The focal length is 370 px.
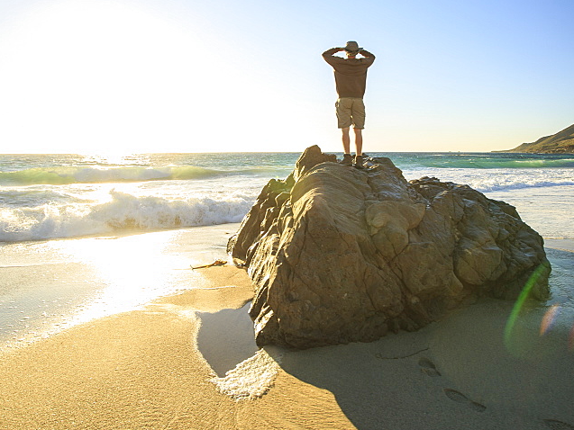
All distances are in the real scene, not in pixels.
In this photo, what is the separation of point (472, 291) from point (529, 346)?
2.86 feet

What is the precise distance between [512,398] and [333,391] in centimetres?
123

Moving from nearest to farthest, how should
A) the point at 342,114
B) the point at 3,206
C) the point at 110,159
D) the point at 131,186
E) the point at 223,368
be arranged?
the point at 223,368
the point at 342,114
the point at 3,206
the point at 131,186
the point at 110,159

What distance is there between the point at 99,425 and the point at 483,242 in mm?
3899

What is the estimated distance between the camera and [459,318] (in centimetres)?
368

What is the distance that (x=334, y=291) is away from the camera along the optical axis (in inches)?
131

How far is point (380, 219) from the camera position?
12.2 ft

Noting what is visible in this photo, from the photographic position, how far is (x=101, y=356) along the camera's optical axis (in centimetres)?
349

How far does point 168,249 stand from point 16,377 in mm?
4284

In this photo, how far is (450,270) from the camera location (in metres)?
3.72

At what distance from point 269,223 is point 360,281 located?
2.22 m

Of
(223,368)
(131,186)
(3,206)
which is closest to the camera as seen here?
(223,368)

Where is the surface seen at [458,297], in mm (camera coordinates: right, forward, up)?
(1801, 3825, -859)

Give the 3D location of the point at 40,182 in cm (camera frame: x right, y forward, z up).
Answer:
(-1496, 2409, 206)

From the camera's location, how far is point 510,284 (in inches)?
162

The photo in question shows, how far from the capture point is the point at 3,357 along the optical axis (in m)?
3.57

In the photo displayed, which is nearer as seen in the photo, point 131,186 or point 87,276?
point 87,276

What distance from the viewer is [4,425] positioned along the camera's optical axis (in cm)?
264

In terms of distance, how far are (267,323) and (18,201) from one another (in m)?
12.6

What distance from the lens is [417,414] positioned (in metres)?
2.45

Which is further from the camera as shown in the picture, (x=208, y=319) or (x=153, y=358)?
(x=208, y=319)

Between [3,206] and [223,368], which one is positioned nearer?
[223,368]

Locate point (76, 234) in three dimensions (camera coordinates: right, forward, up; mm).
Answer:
(-4892, 9234, -434)
